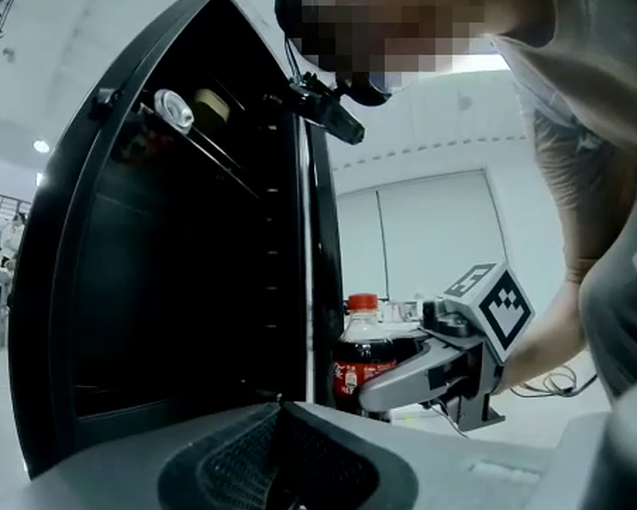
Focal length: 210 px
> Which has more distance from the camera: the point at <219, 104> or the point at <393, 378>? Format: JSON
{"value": "point at <219, 104>"}
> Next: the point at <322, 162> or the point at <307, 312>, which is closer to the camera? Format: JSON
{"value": "point at <307, 312>"}
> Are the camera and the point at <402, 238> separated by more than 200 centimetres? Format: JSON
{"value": true}
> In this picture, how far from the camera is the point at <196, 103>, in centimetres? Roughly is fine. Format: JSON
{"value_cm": 43}
